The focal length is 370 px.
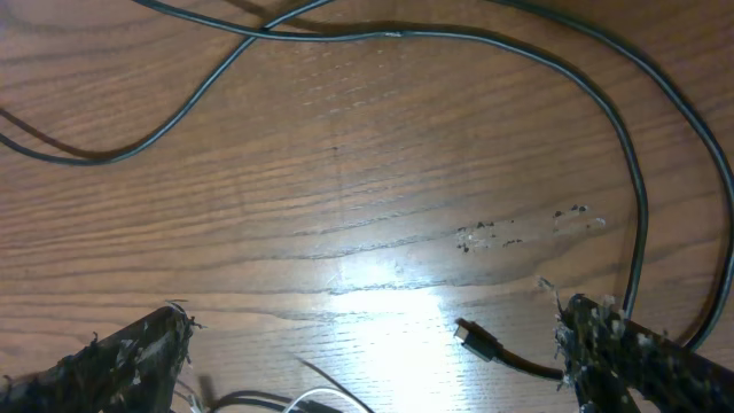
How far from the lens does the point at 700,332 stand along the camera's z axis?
0.205m

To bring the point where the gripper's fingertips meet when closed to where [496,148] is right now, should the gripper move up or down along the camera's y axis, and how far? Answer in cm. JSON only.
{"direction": "up", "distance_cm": 6.6}

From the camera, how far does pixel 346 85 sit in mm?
209

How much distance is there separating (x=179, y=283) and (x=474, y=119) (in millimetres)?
227

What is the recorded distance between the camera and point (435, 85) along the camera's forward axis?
0.200 m

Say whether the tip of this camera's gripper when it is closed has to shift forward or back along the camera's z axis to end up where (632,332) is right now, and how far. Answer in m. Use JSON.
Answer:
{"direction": "back", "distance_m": 0.020}

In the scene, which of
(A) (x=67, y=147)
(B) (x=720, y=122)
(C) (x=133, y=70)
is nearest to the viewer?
(B) (x=720, y=122)

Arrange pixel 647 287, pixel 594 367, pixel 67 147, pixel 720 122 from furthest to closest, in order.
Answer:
pixel 67 147 > pixel 647 287 > pixel 720 122 > pixel 594 367

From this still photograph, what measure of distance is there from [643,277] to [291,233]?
0.677ft

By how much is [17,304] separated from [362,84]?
1.086 feet

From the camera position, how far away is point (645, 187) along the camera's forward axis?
7.62 inches

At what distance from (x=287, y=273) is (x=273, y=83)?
0.120 metres

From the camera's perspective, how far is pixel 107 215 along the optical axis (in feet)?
0.857

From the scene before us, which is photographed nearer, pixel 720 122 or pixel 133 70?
pixel 720 122

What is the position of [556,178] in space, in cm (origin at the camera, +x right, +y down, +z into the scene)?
(10.5, -1.4, 20.1)

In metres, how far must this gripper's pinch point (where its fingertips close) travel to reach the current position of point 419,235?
0.134

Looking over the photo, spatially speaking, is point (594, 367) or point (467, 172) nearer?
point (594, 367)

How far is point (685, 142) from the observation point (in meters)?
0.185

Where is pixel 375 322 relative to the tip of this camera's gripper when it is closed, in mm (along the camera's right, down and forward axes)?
(8, 43, 149)

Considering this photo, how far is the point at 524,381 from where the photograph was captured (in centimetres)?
23.5

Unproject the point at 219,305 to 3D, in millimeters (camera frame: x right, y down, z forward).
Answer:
(-102, 72, 264)

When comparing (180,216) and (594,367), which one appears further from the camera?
(180,216)

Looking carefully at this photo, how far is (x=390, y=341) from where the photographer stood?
0.246 metres

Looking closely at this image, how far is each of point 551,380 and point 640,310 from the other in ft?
0.222

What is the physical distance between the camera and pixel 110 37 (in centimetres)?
22.7

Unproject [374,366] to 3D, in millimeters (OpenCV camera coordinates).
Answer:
(7, 110, 253)

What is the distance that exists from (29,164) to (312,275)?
0.219 m
